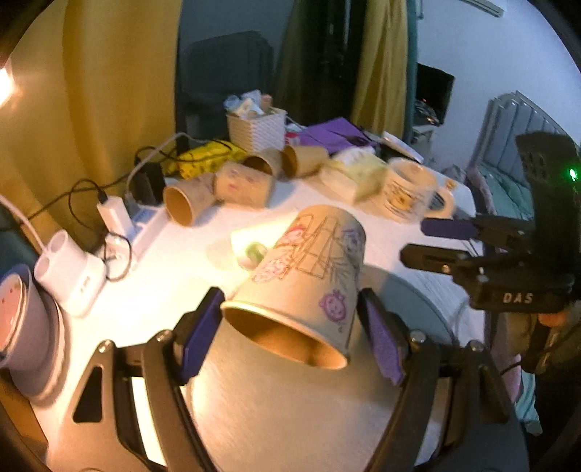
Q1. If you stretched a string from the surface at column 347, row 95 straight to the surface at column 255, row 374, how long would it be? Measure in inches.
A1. Approximately 44.3 inches.

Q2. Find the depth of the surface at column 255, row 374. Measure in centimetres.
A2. Close to 18.4 centimetres.

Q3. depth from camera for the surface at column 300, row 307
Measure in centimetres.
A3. I'd estimate 8.1 centimetres.

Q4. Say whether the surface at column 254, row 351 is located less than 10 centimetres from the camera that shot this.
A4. No

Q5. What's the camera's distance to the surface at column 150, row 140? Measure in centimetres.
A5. The surface at column 150, row 140 sits about 29.3 centimetres away.

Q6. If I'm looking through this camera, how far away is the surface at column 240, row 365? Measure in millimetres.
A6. Looks like 189 millimetres.

